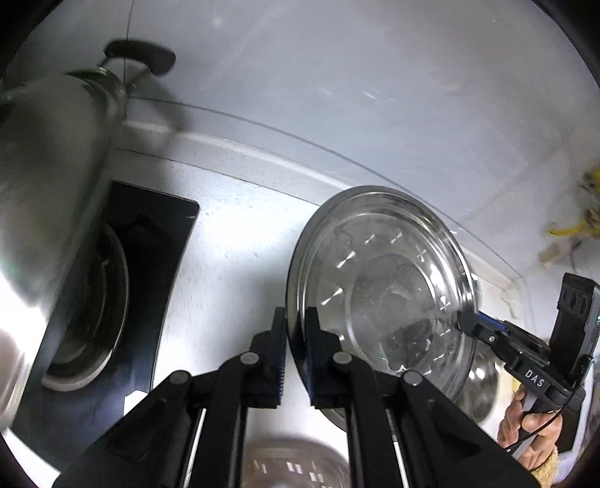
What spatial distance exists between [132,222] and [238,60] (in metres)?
0.22

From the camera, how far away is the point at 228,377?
68mm

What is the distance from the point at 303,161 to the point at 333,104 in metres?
0.09

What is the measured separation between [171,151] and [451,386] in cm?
42.3

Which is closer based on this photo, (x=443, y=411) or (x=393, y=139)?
(x=443, y=411)

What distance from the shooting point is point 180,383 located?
2.46 inches

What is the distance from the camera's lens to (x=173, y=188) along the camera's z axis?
264 mm

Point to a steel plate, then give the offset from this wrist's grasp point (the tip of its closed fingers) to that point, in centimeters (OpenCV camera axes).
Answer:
(383, 285), offset (6.3, -1.0, 3.1)

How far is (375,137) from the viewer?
0.846ft

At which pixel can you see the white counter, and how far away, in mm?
(240,240), 276 mm

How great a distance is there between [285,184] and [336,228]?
18.7cm

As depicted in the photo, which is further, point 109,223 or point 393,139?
point 393,139

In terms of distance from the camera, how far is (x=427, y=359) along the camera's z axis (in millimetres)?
159

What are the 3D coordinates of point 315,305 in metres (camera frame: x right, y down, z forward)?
(0.011, 0.032, 0.139)

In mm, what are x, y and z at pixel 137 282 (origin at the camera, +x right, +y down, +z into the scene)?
(-168, 31, 200)

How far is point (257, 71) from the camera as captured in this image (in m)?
0.20

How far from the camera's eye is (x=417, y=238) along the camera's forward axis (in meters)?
0.18

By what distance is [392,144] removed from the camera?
26.2 cm

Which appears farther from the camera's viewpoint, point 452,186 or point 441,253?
point 452,186
